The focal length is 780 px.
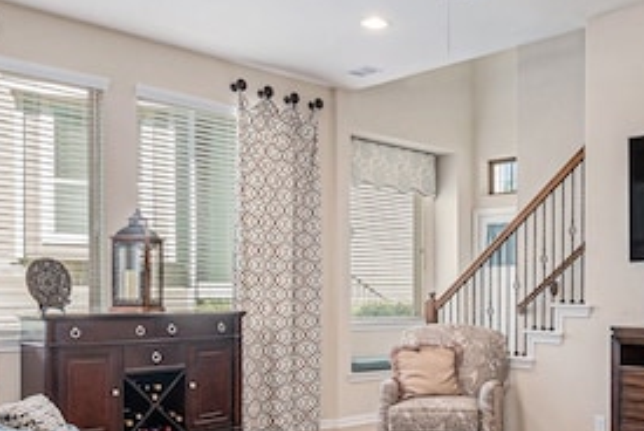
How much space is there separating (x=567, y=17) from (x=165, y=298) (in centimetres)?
349

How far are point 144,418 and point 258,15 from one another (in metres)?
2.73

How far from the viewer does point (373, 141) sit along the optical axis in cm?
777

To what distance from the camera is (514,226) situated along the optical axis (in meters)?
5.55

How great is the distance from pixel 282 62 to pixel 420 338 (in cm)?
246

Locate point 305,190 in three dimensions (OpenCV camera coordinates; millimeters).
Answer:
(-107, -195, 6655)

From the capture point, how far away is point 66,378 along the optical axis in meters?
4.99

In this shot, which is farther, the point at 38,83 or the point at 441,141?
the point at 441,141

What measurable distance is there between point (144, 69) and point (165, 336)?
1.91 meters

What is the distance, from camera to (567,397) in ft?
15.9

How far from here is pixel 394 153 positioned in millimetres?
8011

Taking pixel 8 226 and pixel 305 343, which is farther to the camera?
pixel 305 343

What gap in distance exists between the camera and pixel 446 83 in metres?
8.30

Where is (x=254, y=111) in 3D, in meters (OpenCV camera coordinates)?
(-0.50, -0.80, 6.42)

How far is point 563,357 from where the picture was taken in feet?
16.0

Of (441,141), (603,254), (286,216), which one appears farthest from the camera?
(441,141)

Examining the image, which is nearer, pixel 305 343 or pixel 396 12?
pixel 396 12

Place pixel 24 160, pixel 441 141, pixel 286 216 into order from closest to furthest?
pixel 24 160 → pixel 286 216 → pixel 441 141

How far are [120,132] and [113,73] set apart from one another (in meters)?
0.40

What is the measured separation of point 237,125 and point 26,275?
195 cm

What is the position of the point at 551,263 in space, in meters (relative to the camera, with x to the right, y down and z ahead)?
(1.72, 0.35, 5.68)

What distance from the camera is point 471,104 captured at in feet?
28.0

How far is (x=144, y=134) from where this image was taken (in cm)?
605
